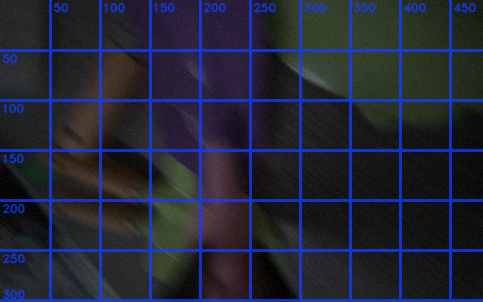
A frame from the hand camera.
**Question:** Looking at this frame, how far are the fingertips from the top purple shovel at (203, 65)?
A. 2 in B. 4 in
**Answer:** B. 4 in

